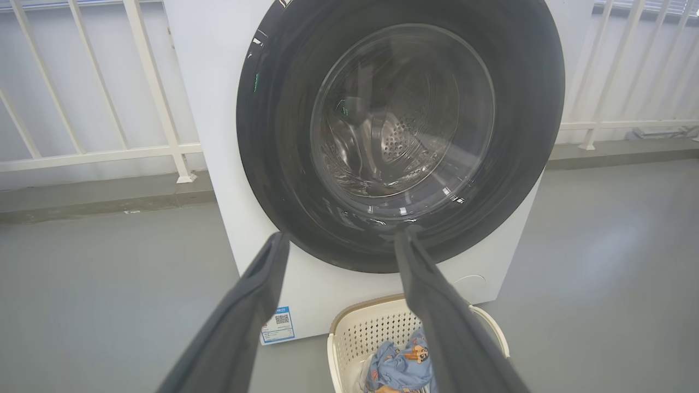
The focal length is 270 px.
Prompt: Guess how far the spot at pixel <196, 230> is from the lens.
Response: Roughly 95.5 centimeters.

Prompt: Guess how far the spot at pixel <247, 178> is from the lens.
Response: Roughly 39.6 centimeters.

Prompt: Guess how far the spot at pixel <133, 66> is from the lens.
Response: Roughly 86.9 centimeters.

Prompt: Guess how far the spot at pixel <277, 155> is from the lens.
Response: Roughly 36.7 centimeters.

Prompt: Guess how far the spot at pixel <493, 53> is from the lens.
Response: Roughly 36.0 centimeters.

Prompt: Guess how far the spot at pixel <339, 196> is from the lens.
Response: Roughly 44.7 centimeters.

